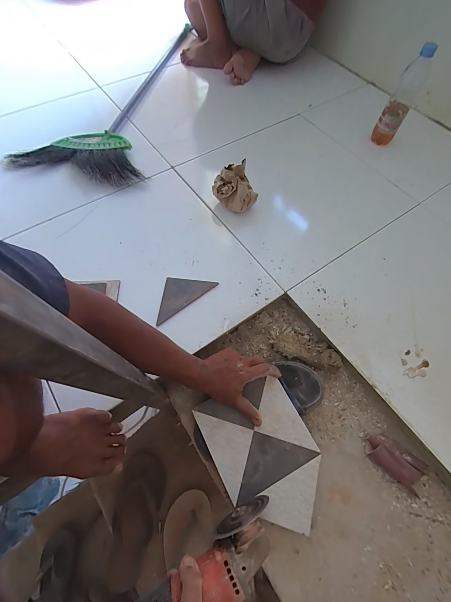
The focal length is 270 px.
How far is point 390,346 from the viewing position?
56.5cm

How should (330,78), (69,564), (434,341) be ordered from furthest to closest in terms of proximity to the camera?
(330,78)
(69,564)
(434,341)

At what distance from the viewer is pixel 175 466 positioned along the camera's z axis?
0.67 m

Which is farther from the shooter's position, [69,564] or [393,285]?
[69,564]

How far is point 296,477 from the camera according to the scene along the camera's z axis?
472 millimetres

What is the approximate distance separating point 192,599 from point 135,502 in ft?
1.12

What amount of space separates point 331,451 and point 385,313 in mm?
312

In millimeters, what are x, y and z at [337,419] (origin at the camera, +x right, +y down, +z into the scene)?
(226, 239, 547)

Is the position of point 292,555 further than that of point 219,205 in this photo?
No

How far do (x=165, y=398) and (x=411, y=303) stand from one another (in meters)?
0.58

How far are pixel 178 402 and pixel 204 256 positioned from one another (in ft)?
1.08

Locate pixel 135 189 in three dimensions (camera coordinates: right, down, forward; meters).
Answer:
(-0.249, -0.308, 0.749)

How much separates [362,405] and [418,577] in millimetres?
265

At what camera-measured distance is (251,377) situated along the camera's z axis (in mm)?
498

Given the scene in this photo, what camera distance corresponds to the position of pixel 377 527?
474 millimetres

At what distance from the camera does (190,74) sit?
104.9cm

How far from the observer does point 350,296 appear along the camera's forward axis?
61.7 cm

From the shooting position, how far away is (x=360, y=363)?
21.50 inches

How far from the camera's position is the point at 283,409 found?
515 mm

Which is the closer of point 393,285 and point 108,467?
point 108,467

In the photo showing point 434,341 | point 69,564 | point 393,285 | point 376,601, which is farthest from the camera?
point 69,564

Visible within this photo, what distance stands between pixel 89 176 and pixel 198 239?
349mm

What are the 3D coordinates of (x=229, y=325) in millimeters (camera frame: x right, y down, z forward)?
(8, 52, 576)
